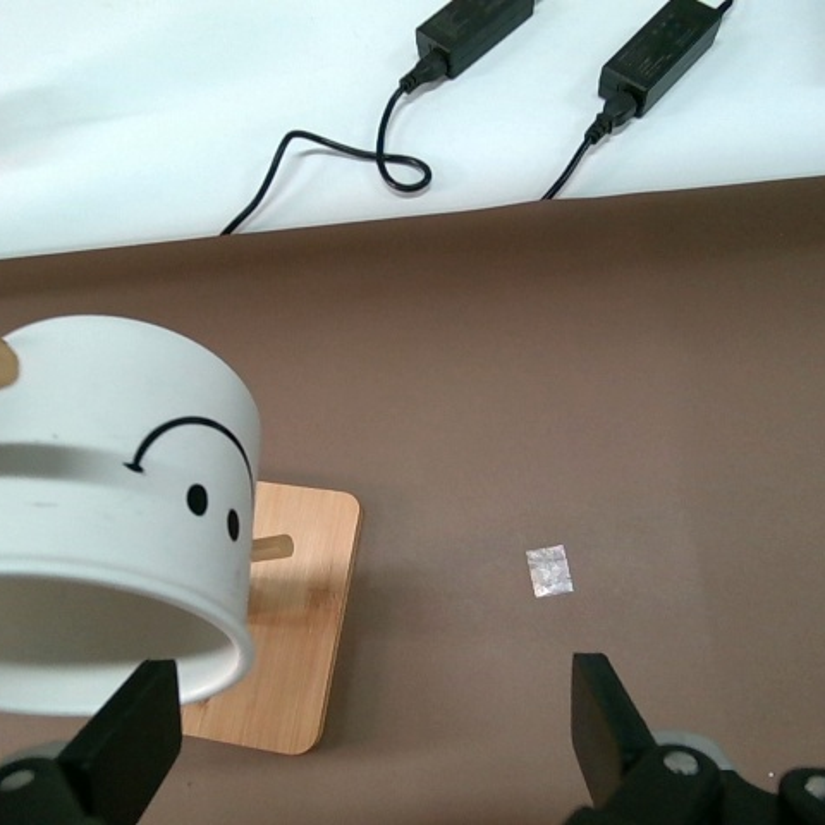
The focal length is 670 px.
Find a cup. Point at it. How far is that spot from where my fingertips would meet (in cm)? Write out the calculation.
Where the fingertips would meet: at (379, 672), depth ≈ 16.4 cm
Cup: at (74, 518), depth ≈ 14.8 cm
Ahead = object depth - fingertip depth = 14.8 - 16.4 = -1.6 cm
Right of the fingertips ≈ -6.7 cm
Down from the fingertips ≈ -4.0 cm
Straight-line distance = sqrt(ahead^2 + right^2 + down^2) = sqrt((-1.6)^2 + (-6.7)^2 + (-4.0)^2) = 8.0 cm
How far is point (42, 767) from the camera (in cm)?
10.7
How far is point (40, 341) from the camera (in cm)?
18.0
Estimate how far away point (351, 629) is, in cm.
42.0
